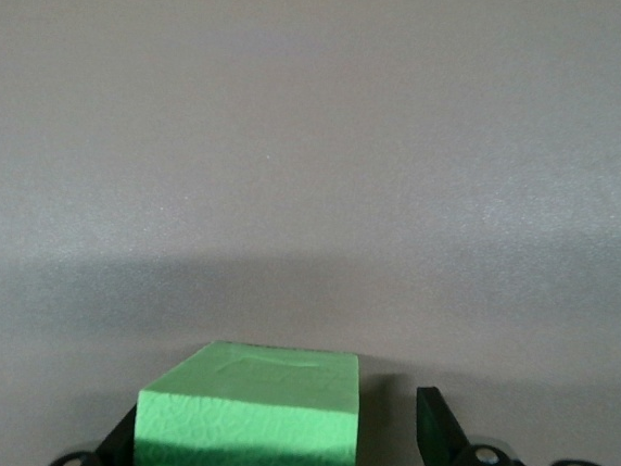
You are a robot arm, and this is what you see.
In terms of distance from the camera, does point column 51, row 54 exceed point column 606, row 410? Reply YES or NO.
YES.
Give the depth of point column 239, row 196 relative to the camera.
17.6 centimeters.
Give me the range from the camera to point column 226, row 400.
11.1 centimeters.
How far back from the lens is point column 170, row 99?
18.2 centimeters.
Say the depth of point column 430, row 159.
16.8 centimeters.
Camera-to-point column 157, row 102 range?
18.3 centimeters.
